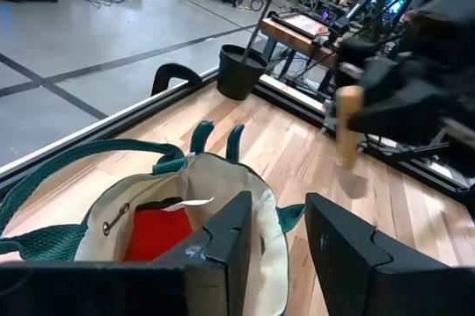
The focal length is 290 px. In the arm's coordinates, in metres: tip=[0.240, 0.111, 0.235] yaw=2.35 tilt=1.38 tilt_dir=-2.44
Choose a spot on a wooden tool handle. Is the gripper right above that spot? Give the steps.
Wooden tool handle: at (350, 93)
Going straight down, the gripper lands: below the image
Gap right in the image ≈ 0.070 m
Gap up in the image ≈ 0.152 m
Image right, in the arm's axes = (cos(yaw), sin(yaw)) = (cos(2.35), sin(2.35)) = (-0.703, 0.711)
Image up, in the arm's axes = (-sin(yaw), cos(yaw)) = (-0.711, -0.703)
Move = gap right × image right + gap up × image up = 0.070 × (-0.703, 0.711) + 0.152 × (-0.711, -0.703) = (-0.157, -0.057) m
Target = tip + move = (0.240, 0.111) + (-0.157, -0.057) = (0.083, 0.054) m
Length of the move = √((-0.157)² + (-0.057)²) = 0.167 m
Lined up (within 0.02 m)? 0.167 ≥ 0.02, so no
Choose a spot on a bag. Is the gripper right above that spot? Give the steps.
Bag: at (208, 178)
Going straight down, the gripper lands: below the image
Gap right in the image ≈ -0.022 m
Gap up in the image ≈ 0.148 m
Image right, in the arm's axes = (cos(yaw), sin(yaw)) = (cos(2.35), sin(2.35)) = (-0.703, 0.711)
Image up, in the arm's axes = (-sin(yaw), cos(yaw)) = (-0.711, -0.703)
Move = gap right × image right + gap up × image up = -0.022 × (-0.703, 0.711) + 0.148 × (-0.711, -0.703) = (-0.090, -0.120) m
Target = tip + move = (0.240, 0.111) + (-0.090, -0.120) = (0.150, -0.009) m
Length of the move = √((-0.090)² + (-0.120)²) = 0.150 m
Lined up (within 0.02 m)? 0.150 ≥ 0.02, so no
